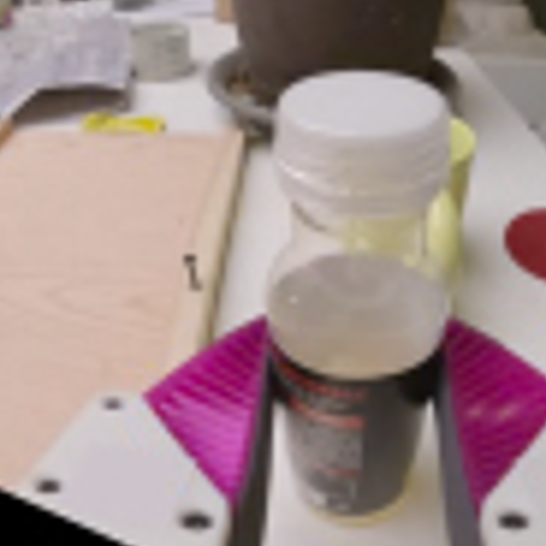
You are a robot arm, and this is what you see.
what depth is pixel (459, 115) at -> 51.5 centimeters.
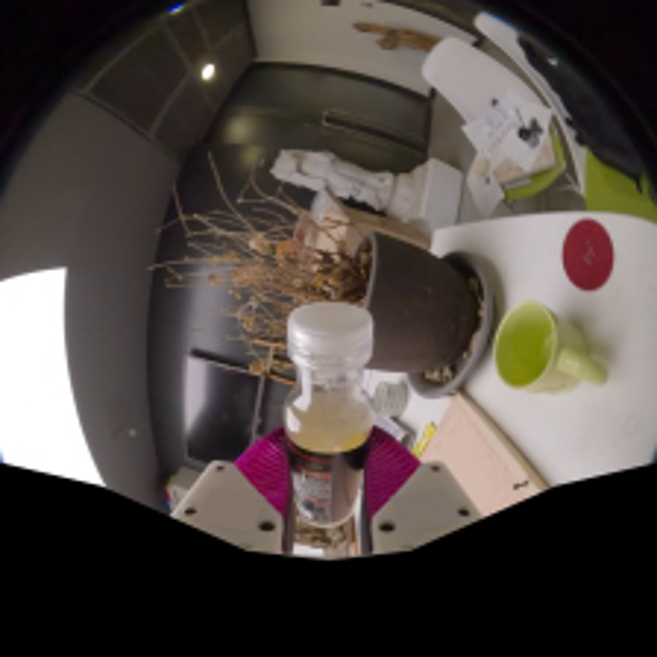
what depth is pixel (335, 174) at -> 181.3 centimeters.
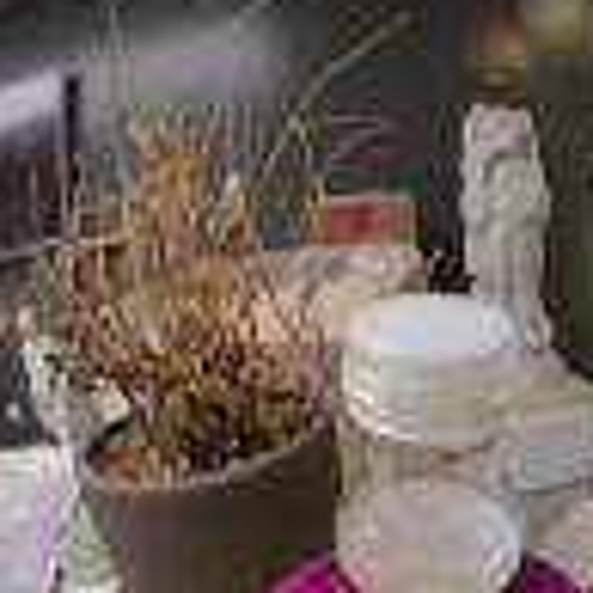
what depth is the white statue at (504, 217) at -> 197.2 centimeters.
